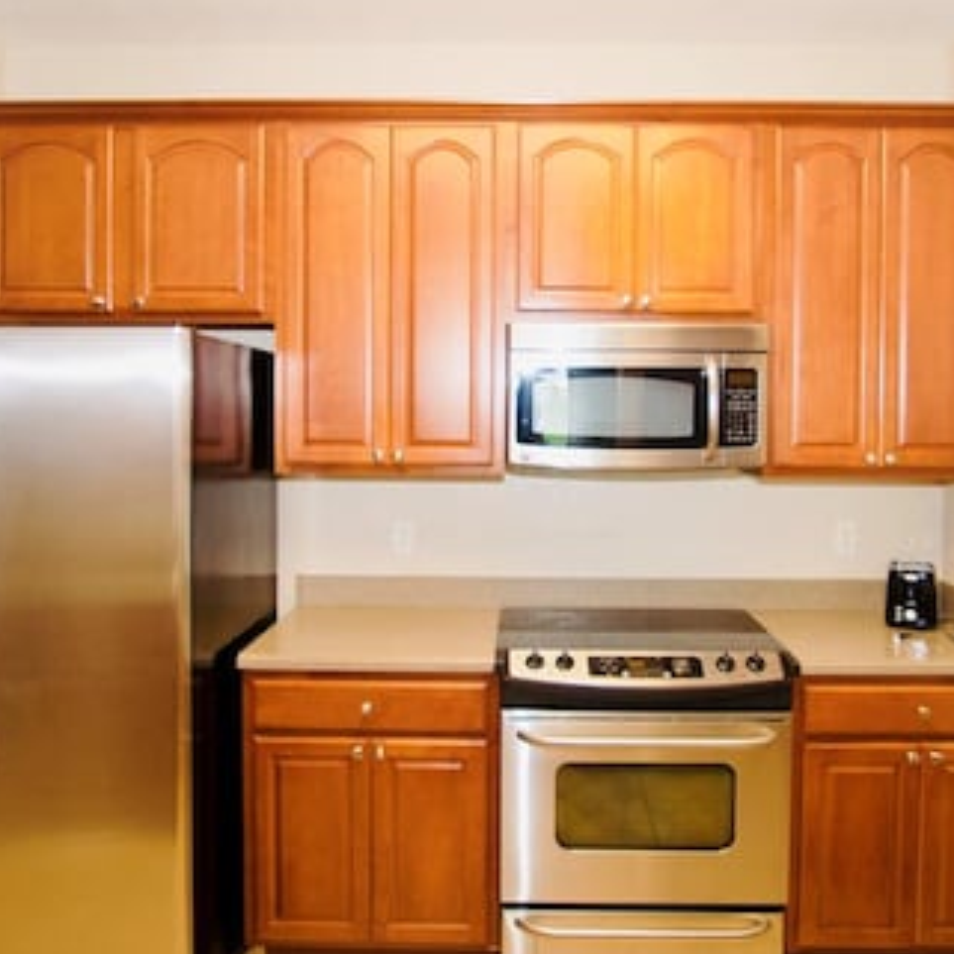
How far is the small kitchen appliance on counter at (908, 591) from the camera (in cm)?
248.0
